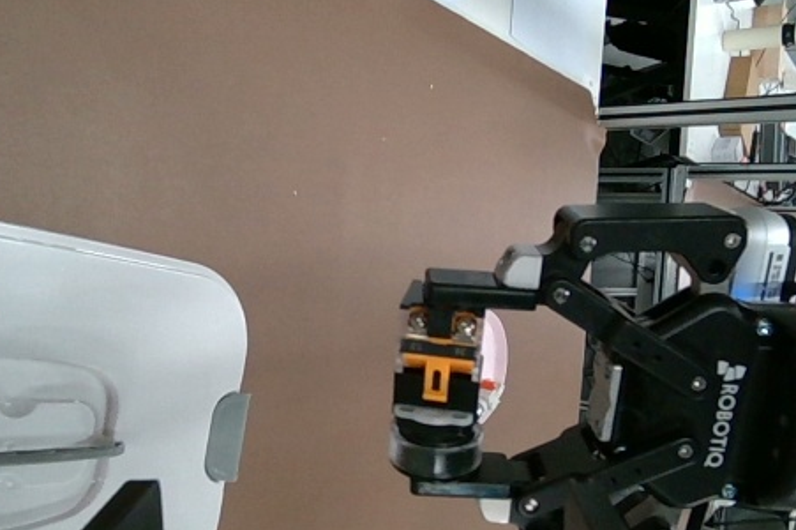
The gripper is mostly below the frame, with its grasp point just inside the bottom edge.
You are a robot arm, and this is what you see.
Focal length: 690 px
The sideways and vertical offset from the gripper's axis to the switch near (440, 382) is 0.021 m right and 0.020 m up.
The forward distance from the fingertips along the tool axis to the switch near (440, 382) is 0.051 m.
